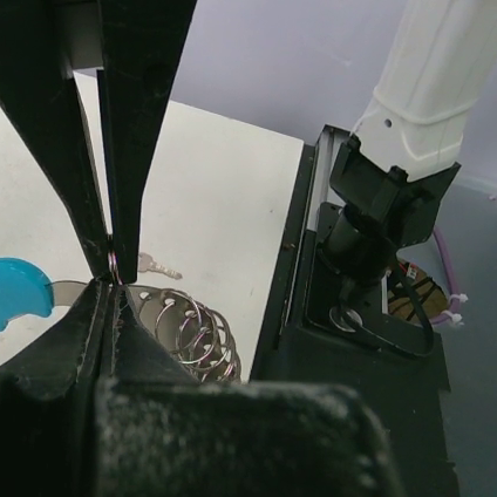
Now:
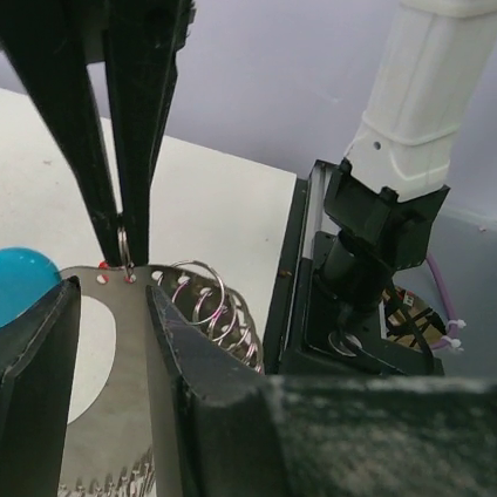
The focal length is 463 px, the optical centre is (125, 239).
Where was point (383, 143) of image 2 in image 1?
[395, 121]
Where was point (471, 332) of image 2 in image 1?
[472, 306]
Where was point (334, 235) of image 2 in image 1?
[340, 206]
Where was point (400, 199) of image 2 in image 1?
[409, 179]
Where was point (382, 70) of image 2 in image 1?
[396, 43]
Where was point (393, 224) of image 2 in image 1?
[401, 203]
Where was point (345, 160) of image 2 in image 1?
[353, 136]
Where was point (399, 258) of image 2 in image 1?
[404, 236]
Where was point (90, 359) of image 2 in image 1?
hidden
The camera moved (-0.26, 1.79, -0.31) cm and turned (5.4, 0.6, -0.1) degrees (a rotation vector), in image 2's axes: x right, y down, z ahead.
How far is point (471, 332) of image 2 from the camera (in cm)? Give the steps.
In image 1: (472, 306)
Lens distortion: too large to triangulate
Estimated depth ≈ 46.3 cm
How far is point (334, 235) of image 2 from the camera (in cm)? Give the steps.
In image 1: (340, 206)
Lens distortion: small
Corrected for the turn = (340, 206) rotated by (-5.4, -0.6, 0.1) degrees = (334, 250)
Shift in y = 250 − 235 = 15 px
Pixels from centre = 250 − 239 = 11 px
Depth = (focal length × move down − pixels from centre × move ahead) ÷ shift = (463 × 1.79 − 11 × (-0.31)) ÷ 15 = (828.77 − (-3.41)) ÷ 15 = 832.18 ÷ 15 = 55.5 cm
